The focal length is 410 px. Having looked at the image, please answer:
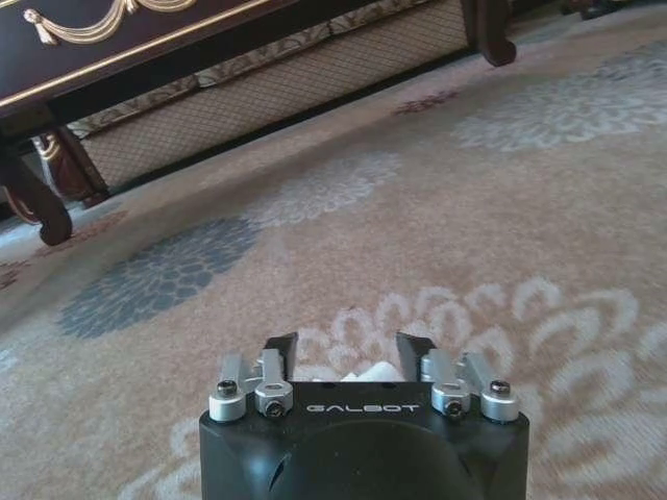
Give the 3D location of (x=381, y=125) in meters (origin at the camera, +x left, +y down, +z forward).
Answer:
(-0.150, -0.350, 1.118)

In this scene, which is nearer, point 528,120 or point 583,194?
point 583,194

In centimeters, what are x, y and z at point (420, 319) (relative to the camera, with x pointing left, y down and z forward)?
(-8.4, 6.0, 36.9)

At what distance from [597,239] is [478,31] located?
1.125m

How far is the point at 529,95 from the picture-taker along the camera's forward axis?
0.874 meters

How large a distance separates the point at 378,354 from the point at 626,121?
0.534 metres

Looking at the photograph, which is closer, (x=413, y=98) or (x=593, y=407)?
(x=593, y=407)

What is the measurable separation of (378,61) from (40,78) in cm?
138.1

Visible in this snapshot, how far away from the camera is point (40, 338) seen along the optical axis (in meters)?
0.645

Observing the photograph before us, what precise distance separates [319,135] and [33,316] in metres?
0.913

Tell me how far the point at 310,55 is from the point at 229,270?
1255mm

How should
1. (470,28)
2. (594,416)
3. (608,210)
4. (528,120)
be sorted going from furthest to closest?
1. (470,28)
2. (528,120)
3. (608,210)
4. (594,416)

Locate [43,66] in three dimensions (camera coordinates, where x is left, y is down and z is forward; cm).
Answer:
(35.1, -23.1, 49.9)

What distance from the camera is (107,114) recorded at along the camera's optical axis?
60.80 inches

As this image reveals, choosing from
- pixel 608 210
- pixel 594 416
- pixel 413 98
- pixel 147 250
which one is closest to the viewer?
pixel 594 416

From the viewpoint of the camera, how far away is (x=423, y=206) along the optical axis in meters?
0.573

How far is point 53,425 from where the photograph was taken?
0.423m

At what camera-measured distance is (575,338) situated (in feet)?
0.953

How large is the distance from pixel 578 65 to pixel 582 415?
1006mm

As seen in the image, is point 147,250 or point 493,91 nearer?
point 147,250

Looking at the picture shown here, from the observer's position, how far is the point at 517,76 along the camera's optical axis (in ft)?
3.526

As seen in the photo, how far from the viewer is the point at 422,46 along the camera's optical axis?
1639 mm

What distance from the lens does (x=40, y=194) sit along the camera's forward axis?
47.40 inches
